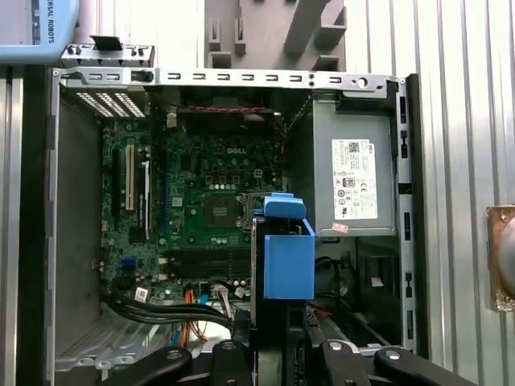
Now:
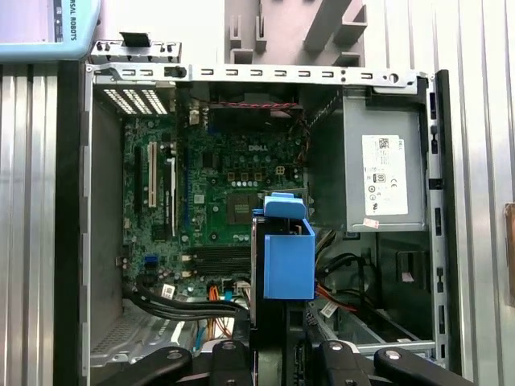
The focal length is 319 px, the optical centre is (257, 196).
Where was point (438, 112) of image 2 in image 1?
[408, 117]
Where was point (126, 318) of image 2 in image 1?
[103, 320]
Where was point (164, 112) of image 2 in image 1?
[141, 115]
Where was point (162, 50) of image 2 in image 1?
[133, 53]
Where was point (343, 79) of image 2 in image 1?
[311, 83]
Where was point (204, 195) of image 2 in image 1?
[182, 198]
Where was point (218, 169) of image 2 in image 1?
[196, 172]
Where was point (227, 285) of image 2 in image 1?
[204, 288]
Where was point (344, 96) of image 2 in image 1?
[313, 99]
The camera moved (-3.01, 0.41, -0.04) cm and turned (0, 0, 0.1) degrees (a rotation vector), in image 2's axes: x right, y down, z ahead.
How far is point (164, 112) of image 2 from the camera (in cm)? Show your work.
In image 1: (141, 115)
Lens distortion: small
Corrected for the turn = (141, 115) rotated by (0, 0, -0.1) degrees = (141, 115)
Parallax in x = 141 - 164 = -23 px
Pixels from centre = 141 - 257 = -116 px
Depth = (focal length * move right - pixels from centre * move ahead) / parallax = (319 * (-3.01) - (-116) * (-0.04)) / (-23) = (-960.19 - 4.64) / (-23) = -964.83 / (-23) = 41.9 cm
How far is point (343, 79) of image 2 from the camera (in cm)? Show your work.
In image 1: (311, 83)
Lens distortion: small
Corrected for the turn = (311, 83) rotated by (0, 0, -0.1) degrees = (311, 83)
Parallax in x = 311 - 343 = -32 px
Pixels from centre = 311 - 257 = 54 px
Depth = (focal length * move right - pixels from centre * move ahead) / parallax = (319 * (-3.01) - 54 * (-0.04)) / (-32) = (-960.19 - (-2.16)) / (-32) = -958.03 / (-32) = 29.9 cm
